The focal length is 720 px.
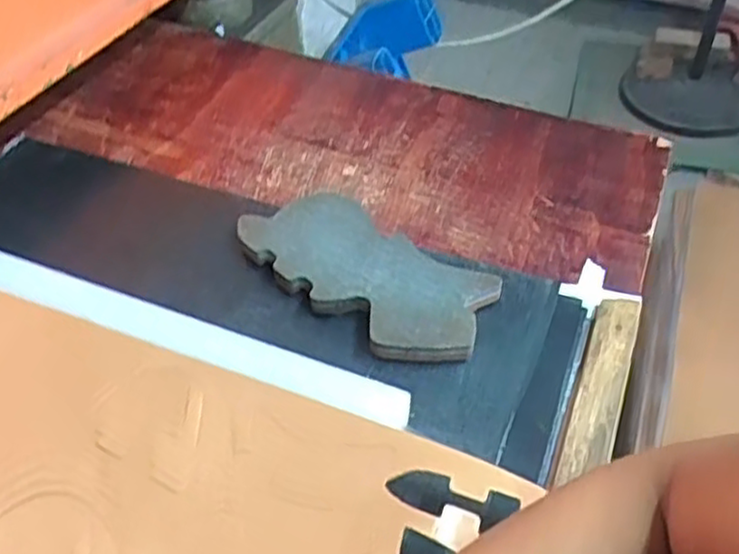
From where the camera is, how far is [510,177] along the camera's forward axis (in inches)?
28.99

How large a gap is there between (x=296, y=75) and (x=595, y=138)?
0.352 metres

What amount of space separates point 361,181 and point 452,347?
24.4cm

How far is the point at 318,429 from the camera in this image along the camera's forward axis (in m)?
0.486

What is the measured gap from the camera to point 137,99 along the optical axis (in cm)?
83.1

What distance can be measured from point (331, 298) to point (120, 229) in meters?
0.230

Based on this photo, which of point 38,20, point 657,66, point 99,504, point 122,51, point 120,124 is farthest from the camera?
point 657,66

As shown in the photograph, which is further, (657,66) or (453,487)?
(657,66)

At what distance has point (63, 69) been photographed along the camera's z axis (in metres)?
0.707

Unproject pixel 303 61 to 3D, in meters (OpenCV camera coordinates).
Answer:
(-0.081, -0.265, 0.884)

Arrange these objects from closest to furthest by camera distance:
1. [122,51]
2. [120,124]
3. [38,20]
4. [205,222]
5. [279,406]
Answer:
[279,406]
[205,222]
[120,124]
[122,51]
[38,20]

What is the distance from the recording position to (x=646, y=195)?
0.727m

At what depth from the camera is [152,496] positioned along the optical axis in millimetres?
452

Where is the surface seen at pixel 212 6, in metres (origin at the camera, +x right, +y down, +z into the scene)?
(-0.214, -0.368, 0.982)

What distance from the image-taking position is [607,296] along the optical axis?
623 millimetres

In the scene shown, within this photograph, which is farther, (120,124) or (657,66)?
(657,66)

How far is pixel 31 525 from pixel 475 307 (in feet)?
1.157

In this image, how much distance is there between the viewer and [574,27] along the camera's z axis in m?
2.334

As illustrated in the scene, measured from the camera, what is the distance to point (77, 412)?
48.2 cm

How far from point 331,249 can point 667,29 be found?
189.7cm

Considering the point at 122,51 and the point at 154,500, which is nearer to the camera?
the point at 154,500

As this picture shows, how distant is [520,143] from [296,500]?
1.574 feet

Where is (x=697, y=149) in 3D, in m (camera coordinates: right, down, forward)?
(0.906, -0.351, 1.988)
